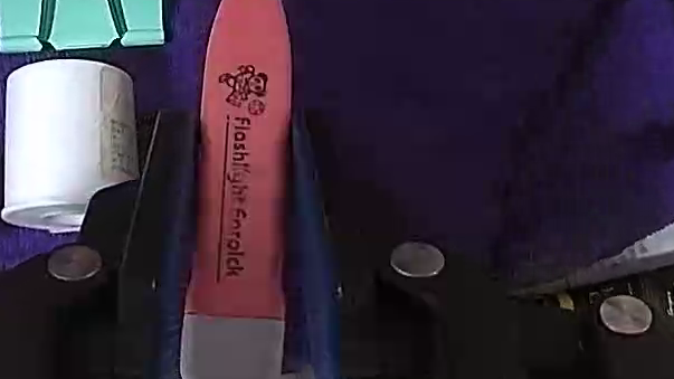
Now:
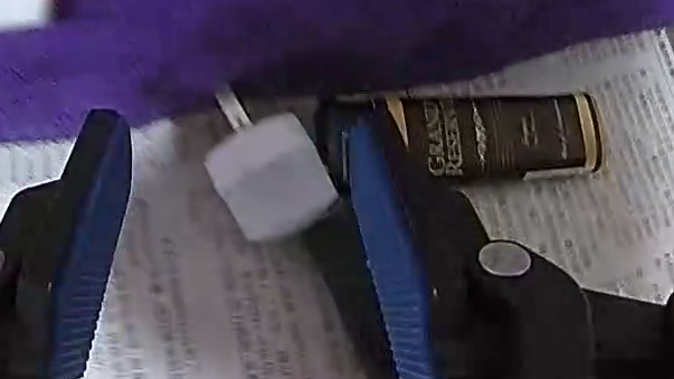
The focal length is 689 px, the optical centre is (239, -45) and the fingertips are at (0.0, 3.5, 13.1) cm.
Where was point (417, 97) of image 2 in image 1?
[579, 286]
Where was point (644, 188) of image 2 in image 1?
out of view
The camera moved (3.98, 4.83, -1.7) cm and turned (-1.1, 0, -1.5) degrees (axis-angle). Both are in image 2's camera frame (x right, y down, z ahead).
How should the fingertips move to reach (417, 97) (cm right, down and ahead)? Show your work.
In image 1: (579, 286)
Lens distortion: too large to triangulate
Depth: about 16.1 cm
Right of the camera: about 4.3 cm
Down from the camera: about 3.5 cm
Offset = (right, down, depth) - fingertips = (4.3, 3.5, 16.1) - (0.0, 3.5, 13.1) = (4.3, 0.0, 3.0) cm
Between the fingers? no
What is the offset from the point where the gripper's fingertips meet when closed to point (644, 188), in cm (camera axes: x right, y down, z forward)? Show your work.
In image 1: out of view, so can't triangulate
Depth: about 16.4 cm
Right of the camera: about 11.6 cm
Down from the camera: about 6.7 cm
Offset = (right, down, depth) - fingertips = (11.6, 6.7, 16.4) - (0.0, 3.5, 13.1) = (11.6, 3.2, 3.3) cm
Between the fingers? no
